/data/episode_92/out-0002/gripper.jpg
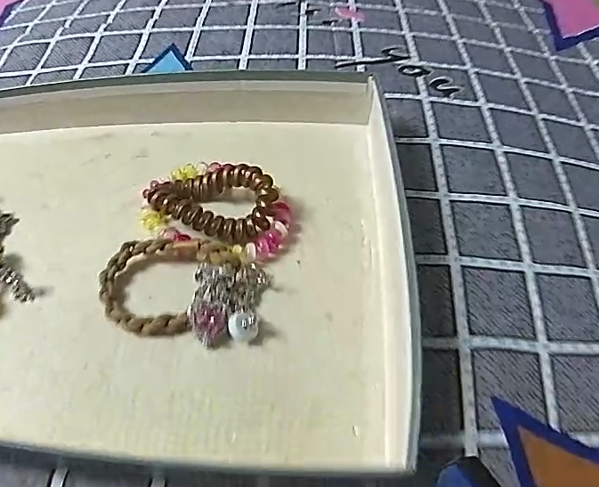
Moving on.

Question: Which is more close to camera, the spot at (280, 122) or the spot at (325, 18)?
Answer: the spot at (280, 122)

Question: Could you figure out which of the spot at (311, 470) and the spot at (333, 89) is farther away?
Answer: the spot at (333, 89)

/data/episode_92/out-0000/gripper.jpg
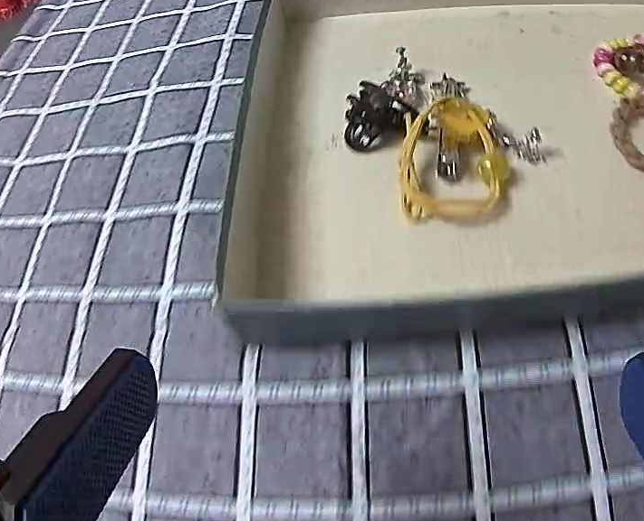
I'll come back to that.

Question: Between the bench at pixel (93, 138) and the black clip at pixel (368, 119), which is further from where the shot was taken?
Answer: the bench

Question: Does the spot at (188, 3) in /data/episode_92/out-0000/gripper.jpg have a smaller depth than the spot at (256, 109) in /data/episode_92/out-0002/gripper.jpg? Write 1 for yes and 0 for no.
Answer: 0

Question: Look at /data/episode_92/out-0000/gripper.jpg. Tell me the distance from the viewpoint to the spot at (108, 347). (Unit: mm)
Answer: 216 millimetres

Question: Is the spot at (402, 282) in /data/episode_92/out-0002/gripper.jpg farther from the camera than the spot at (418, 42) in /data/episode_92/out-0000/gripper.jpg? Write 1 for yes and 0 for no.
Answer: 0

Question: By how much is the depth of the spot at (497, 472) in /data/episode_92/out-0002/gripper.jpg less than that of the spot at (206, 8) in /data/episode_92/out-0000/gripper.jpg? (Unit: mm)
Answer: 153 millimetres

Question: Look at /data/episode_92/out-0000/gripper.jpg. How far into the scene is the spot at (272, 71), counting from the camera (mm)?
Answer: 270 millimetres

